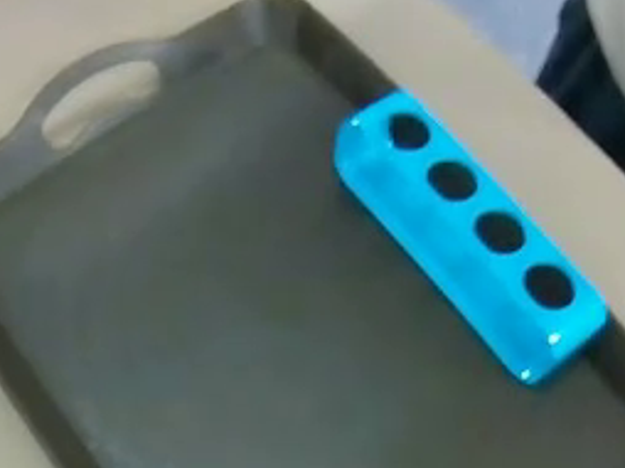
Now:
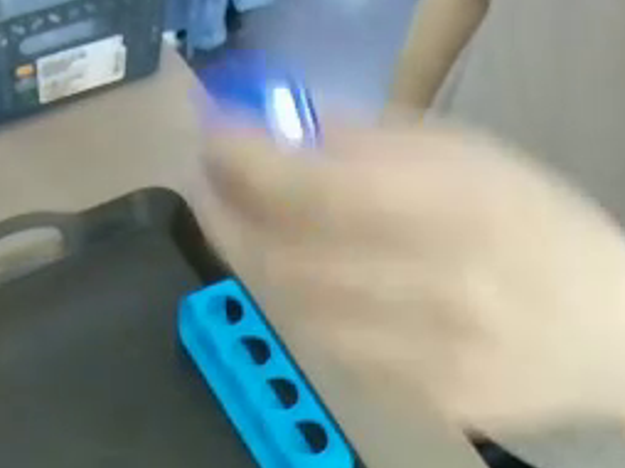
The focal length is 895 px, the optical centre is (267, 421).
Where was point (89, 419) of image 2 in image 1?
[243, 297]
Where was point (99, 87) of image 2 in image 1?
out of view
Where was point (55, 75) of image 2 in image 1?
out of view
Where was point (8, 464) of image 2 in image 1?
[146, 372]
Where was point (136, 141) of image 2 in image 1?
out of view
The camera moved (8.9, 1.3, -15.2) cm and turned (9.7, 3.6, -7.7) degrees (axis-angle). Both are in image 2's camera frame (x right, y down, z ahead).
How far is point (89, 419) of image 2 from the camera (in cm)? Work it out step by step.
Match in image 1: (243, 297)
Lens distortion: small
Corrected for the turn = (243, 297) rotated by (-9.7, -3.6, 7.7) degrees = (194, 443)
Disparity in x = 194 - 89 = 105 px
Pixels from centre = 194 - 267 = -73 px
Depth = (focal length * move right - pixels from centre * move ahead) / disparity = (895 * 8.9 - (-73) * (-15.2)) / 105 = (7965.5 - 1109.6) / 105 = 6855.9 / 105 = 65.3 cm
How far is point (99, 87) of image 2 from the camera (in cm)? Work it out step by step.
Match in image 1: out of view, so can't triangulate
Depth: about 80.5 cm
